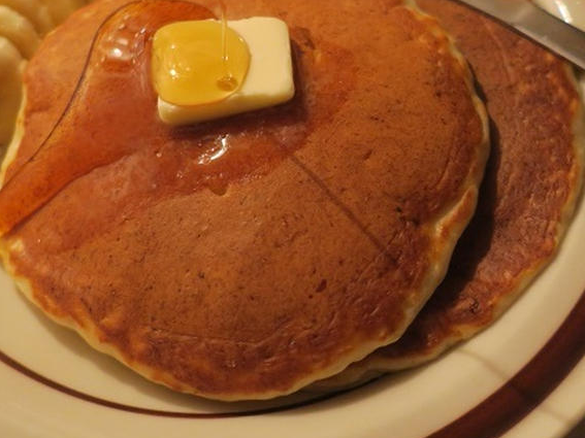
Let me know the depth of the pancake seen at (246, 186).
Approximately 294mm.
Longest visible extent of the pat of butter seen at (256, 80)?
Approximately 38mm.
I want to know how far the melting butter seen at (212, 69) is from the camera.
Approximately 303mm.
Tell me how long the melting butter seen at (212, 69) is, end to end.
Approximately 37mm.
